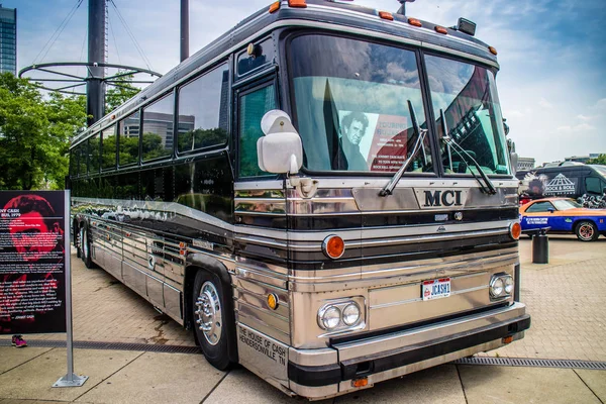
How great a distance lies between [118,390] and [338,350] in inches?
90.3

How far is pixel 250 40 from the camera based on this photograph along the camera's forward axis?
165 inches

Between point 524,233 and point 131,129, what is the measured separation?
16.4 meters

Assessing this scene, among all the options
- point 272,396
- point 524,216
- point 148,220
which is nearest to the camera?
point 272,396

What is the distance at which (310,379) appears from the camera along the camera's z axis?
3.48 metres

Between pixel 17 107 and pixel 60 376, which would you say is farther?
pixel 17 107

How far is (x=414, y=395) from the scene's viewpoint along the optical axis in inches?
171

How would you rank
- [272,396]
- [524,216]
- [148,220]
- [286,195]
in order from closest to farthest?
[286,195], [272,396], [148,220], [524,216]

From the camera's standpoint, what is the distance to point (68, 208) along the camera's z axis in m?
4.79

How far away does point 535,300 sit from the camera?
7.98 m

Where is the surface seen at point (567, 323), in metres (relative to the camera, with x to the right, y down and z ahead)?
(3.47, 1.60, 6.62)

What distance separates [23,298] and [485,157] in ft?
14.9

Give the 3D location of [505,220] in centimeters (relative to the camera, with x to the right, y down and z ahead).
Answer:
(189, 17, 470)

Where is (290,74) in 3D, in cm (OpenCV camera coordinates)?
(-9, -95, 373)

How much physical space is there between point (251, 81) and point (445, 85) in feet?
5.72

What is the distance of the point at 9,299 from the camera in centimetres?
470

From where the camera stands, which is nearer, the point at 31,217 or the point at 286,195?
the point at 286,195

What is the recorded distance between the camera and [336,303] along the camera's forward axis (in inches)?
144

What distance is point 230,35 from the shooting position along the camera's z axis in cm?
463

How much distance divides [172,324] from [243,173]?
11.2 ft

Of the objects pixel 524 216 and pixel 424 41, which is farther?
pixel 524 216

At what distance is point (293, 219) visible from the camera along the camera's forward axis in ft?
11.8

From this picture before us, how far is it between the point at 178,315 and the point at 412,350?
2892mm
